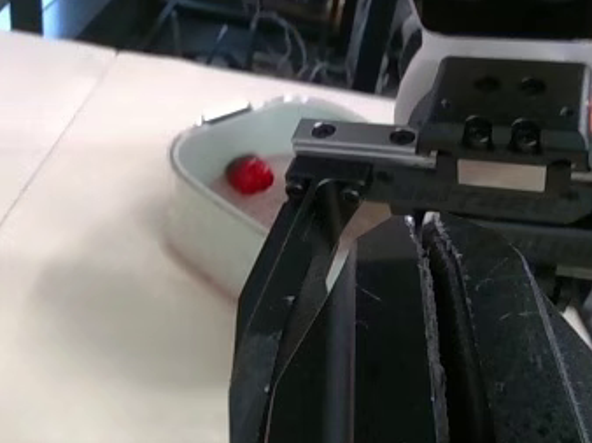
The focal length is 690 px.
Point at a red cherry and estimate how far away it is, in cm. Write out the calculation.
Position in the image: (251, 175)
Endpoints: (229, 181), (269, 168)
Apparent size = sqrt((269 - 229)**2 + (181 - 168)**2) = 42 px
Physical size ~ 2.8 cm
Distance from the camera = focal length * physical size / apparent size = 690 * 2.8 / 42 = 46.0 cm
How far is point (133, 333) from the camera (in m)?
0.384
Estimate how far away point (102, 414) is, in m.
0.339
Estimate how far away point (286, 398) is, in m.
0.064
